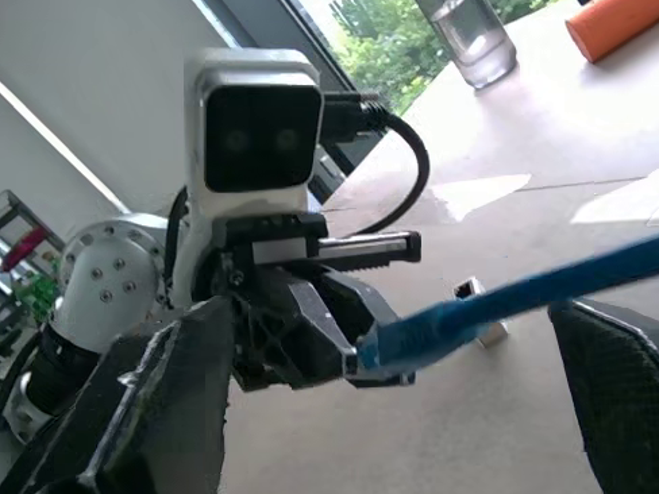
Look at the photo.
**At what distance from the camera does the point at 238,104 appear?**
Looking through the camera, the point at 238,104 is about 18.2 centimeters away.

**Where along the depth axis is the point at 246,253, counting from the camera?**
The point at 246,253 appears at a camera distance of 19.2 centimeters.

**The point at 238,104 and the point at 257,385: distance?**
The actual distance between the point at 238,104 and the point at 257,385 is close to 9.8 centimeters.

